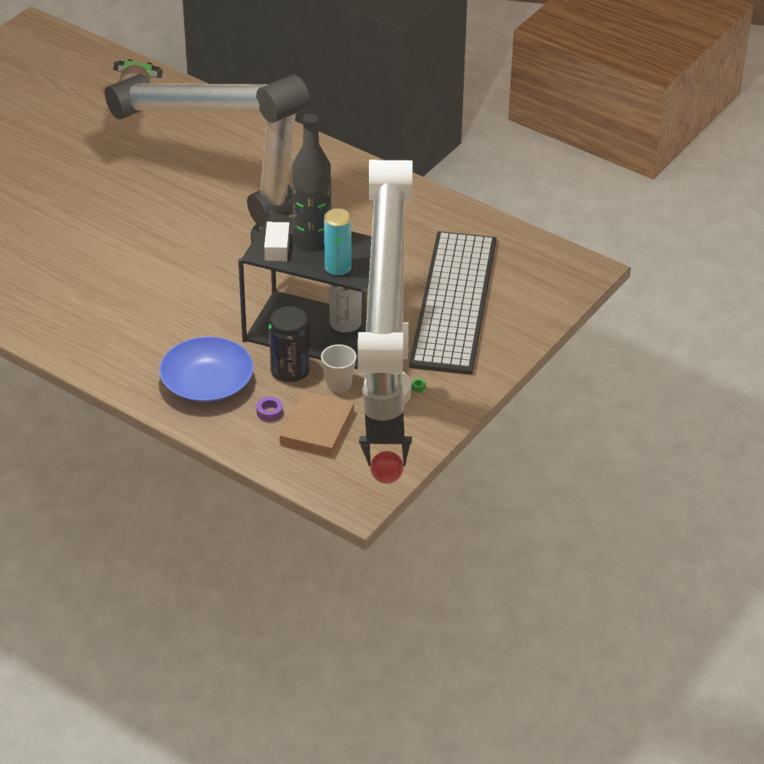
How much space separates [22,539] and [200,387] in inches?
37.68

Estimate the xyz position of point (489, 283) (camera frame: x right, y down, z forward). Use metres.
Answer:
(0.229, -0.209, 4.511)

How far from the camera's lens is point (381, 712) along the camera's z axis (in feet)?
15.223

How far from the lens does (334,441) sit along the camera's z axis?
162.38 inches

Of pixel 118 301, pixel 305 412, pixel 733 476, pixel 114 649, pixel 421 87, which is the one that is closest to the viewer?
pixel 305 412

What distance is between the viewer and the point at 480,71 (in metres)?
6.422

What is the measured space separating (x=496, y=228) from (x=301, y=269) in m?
0.616

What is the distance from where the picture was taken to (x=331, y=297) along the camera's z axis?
4329mm

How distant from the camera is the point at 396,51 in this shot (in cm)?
565.7

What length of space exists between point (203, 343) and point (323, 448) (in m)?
0.384

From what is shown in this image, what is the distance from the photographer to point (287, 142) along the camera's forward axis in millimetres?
4352

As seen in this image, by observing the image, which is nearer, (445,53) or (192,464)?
(192,464)

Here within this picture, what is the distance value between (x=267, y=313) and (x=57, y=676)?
973 mm

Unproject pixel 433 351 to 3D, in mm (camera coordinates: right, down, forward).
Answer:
(105, -63, 4329)

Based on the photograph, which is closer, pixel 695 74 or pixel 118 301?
pixel 118 301

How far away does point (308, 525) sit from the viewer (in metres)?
5.046

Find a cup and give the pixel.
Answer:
(338, 367)

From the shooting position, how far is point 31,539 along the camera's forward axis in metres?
5.005

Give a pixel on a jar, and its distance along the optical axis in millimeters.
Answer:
[289,344], 4203 millimeters
